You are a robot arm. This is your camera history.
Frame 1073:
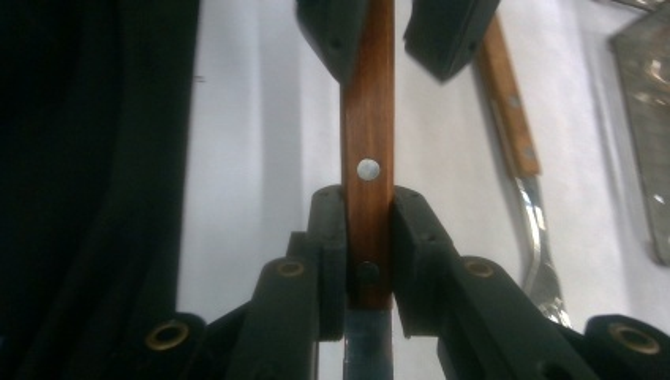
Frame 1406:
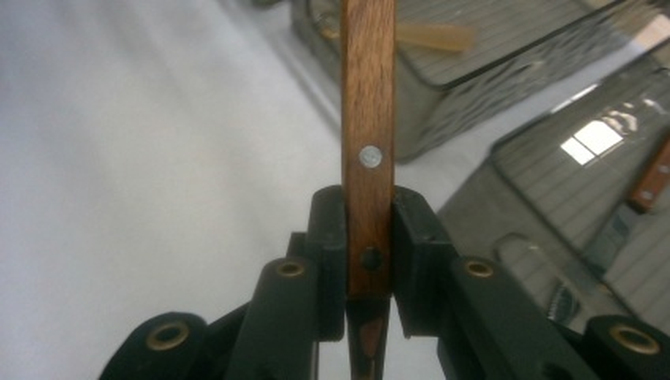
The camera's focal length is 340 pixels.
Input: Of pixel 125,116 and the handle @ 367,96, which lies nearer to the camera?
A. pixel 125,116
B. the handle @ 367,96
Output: B
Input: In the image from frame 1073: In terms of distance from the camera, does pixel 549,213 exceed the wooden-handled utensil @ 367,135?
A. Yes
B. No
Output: A
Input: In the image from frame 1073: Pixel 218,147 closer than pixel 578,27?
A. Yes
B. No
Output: A
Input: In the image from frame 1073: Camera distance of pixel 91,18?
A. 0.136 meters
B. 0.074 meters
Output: A
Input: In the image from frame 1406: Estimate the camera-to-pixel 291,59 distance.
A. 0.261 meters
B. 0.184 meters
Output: A
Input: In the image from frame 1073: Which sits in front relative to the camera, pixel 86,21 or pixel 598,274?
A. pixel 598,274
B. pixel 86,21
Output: B
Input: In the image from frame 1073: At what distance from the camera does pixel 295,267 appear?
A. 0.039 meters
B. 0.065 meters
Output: B
